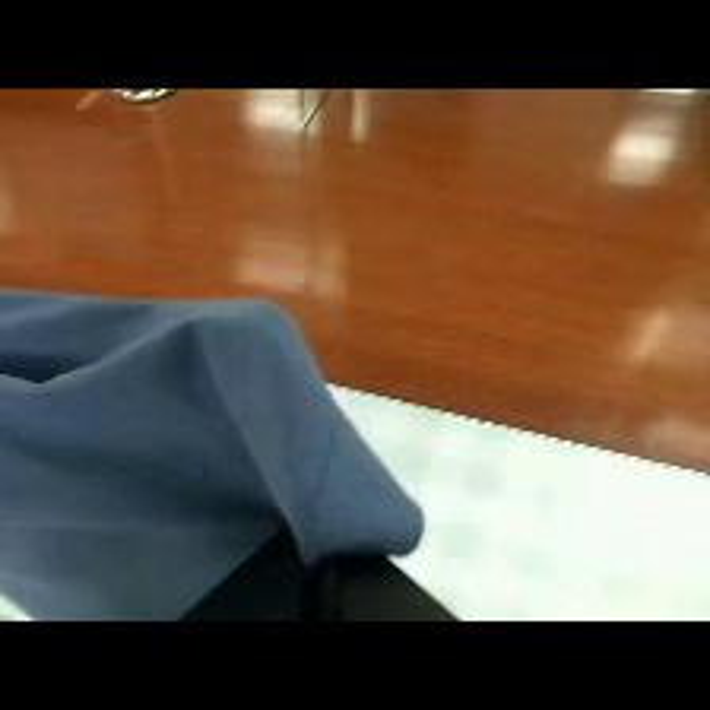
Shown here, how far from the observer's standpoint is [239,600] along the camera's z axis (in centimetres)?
13.7

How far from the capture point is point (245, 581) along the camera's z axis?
0.148 m
